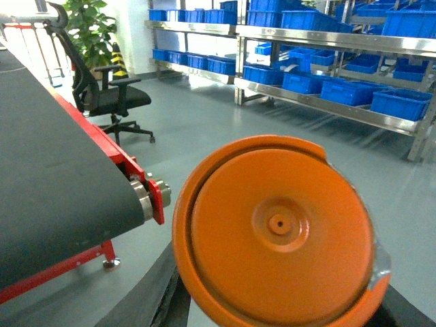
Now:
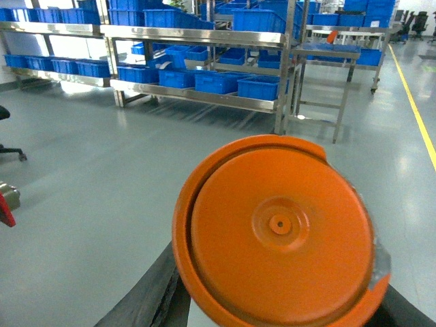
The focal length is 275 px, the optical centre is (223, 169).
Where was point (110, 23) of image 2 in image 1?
[246, 23]
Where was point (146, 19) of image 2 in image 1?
[283, 20]
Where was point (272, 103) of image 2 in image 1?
[414, 124]
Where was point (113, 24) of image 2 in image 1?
[248, 25]
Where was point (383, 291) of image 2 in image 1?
on the gripper
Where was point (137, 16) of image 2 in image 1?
[274, 17]
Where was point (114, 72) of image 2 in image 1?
[240, 71]
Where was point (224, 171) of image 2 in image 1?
moved
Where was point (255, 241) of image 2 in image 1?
moved
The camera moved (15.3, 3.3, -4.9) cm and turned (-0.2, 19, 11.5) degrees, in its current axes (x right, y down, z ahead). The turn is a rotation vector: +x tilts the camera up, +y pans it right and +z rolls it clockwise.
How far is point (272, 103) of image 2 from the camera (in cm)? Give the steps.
Match in image 1: (414, 124)
Lens distortion: small
With the camera's turn undone = (414, 124) rotated by (0.2, -19, -11.5) degrees = (291, 106)
Disparity in x = 291 - 272 = 19 px
Pixels from centre = 291 - 223 = 68 px
Depth = (focal length × move right - pixels from centre × move ahead) / disparity = (275 × 15.3 - 68 × (-4.9)) / 19 = (4207.5 - (-333.2)) / 19 = 4540.7 / 19 = 239.0 cm
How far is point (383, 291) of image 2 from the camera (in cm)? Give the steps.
Match in image 1: it moves with the camera, so can't triangulate
Estimated depth ≈ 6.4 cm
